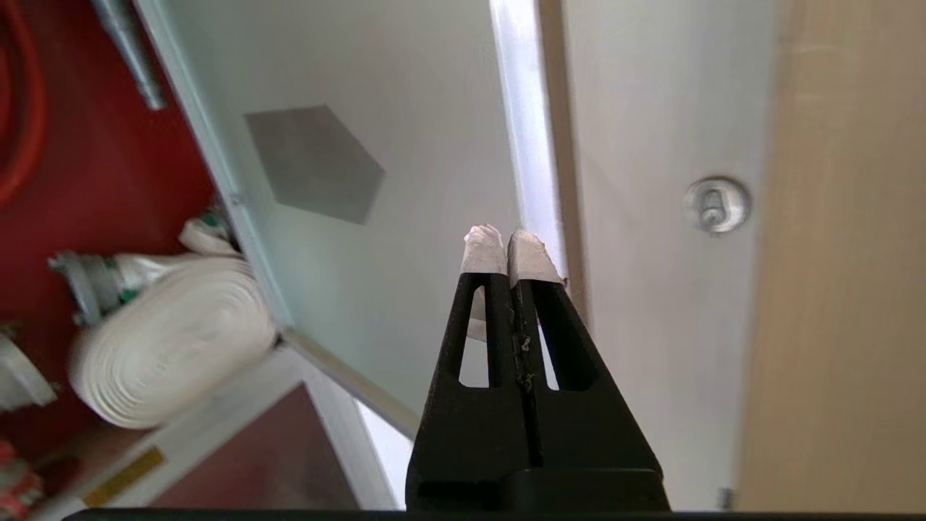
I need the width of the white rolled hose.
That'd be about 18 centimeters.
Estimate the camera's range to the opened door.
Looks like 45 centimeters.
